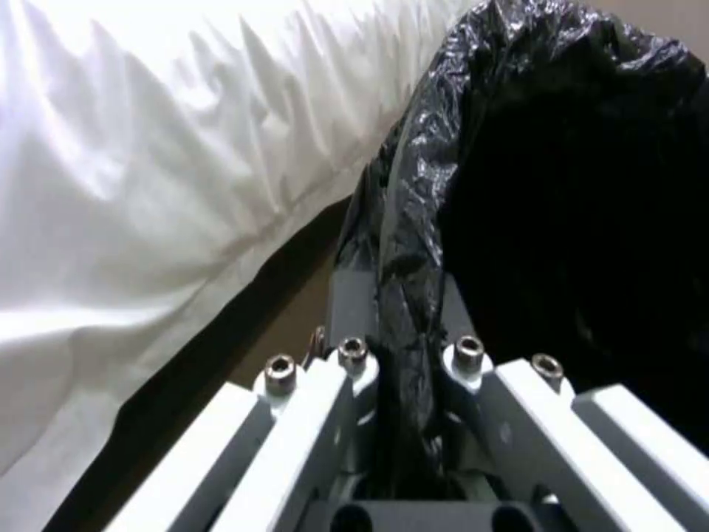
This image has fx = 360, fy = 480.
i need the depth for the spot at 568,61
(Unit: centimetres) A rough figure will do. Leave out the unit.
Answer: 15
Q: distance between the spot at 313,143 and the spot at 216,279 (centimetres)? A rough figure will do. Leave out the unit.
Answer: 18
The spot at 313,143 is how far from the camera (centimetres)? A rough figure will do. Leave out the unit.
Answer: 48
How far back from the lens is the spot at 282,472 (centimetres)? A rough figure will do. Leave out the unit.
Answer: 6
What's the spatial distance between the spot at 477,462 and the spot at 369,351 (centimetres)? A rough figure will do. Leave out the unit.
Answer: 3
